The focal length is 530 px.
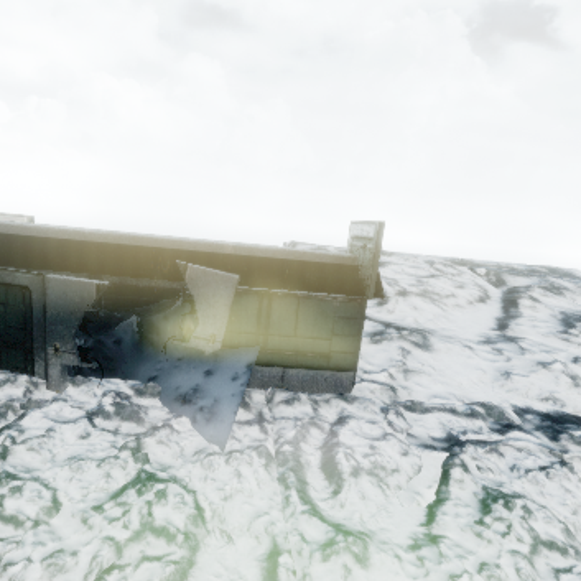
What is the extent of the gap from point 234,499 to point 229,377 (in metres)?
3.61

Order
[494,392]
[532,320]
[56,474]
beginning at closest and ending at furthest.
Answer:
[56,474], [494,392], [532,320]

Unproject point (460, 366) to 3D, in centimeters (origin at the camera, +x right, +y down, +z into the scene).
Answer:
(506, 234, 1592)

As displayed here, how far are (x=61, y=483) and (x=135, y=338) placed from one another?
559 cm

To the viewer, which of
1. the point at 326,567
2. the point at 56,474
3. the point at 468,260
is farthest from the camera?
the point at 468,260

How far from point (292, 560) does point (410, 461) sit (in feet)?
12.7

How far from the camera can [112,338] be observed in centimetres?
1367

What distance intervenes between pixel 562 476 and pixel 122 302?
1253cm

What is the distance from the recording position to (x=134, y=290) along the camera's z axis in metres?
16.1

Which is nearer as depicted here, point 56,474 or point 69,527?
point 69,527

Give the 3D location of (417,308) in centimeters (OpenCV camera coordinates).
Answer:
(489, 83, 2094)

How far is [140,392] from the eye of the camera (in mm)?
11803

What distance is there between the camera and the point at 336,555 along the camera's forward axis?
297 inches

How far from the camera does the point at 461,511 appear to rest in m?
9.10

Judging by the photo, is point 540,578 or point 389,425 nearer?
point 540,578

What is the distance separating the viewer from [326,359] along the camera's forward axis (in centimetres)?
1307

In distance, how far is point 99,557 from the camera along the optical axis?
690cm

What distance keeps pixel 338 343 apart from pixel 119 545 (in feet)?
24.1

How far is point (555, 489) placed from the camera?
1015 centimetres

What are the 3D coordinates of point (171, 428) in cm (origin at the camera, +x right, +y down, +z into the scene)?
(-245, 286, 1044)

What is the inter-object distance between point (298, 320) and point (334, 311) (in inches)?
35.4

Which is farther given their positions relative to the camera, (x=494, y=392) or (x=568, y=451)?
(x=494, y=392)

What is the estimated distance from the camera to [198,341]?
12.4 metres
